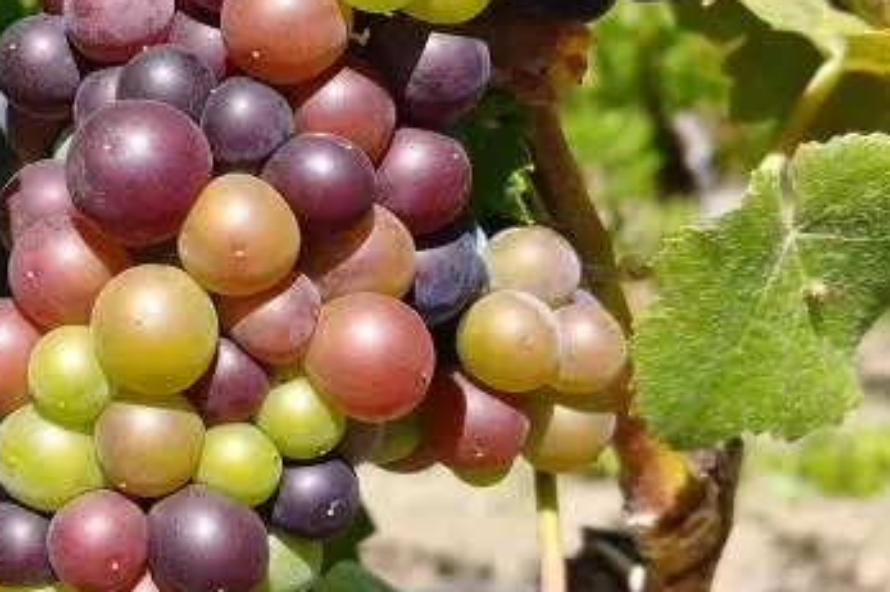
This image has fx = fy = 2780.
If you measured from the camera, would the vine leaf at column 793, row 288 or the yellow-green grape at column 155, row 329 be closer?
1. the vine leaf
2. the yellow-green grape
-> 2
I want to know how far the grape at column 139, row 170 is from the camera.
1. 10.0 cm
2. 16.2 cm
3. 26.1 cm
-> 3
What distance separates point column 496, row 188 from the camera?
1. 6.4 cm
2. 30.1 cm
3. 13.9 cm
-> 2
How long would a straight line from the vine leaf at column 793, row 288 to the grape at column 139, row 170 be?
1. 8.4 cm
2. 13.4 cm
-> 1
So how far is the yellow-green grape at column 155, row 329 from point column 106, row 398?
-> 1.2 cm
